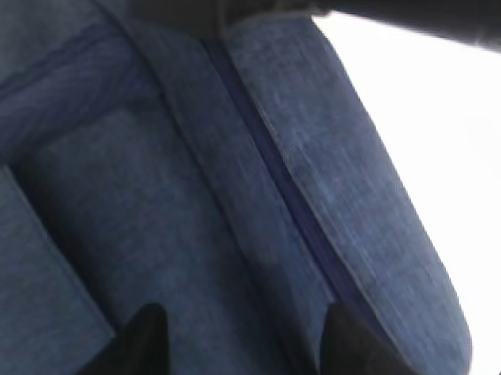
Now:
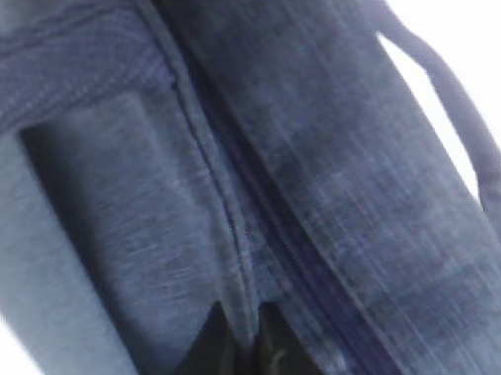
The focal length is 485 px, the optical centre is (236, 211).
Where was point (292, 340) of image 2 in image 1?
on the gripper
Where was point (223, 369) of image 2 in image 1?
on the gripper
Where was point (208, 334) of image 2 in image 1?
on the gripper
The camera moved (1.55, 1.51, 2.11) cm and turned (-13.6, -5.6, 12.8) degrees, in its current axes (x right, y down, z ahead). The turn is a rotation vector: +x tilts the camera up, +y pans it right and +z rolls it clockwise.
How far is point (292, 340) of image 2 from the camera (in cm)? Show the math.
In image 1: it moves with the camera, so can't triangulate
Depth ≈ 9.7 cm
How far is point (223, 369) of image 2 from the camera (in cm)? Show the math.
In image 1: it moves with the camera, so can't triangulate
Depth ≈ 8.6 cm
